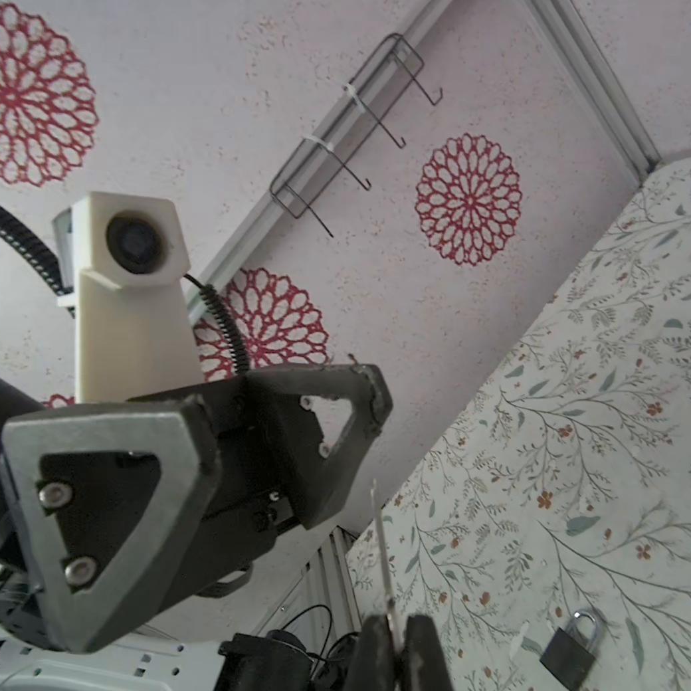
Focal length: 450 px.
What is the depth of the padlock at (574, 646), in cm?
31.3
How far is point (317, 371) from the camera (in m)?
0.151
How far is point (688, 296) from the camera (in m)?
0.455
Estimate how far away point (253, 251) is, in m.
0.598
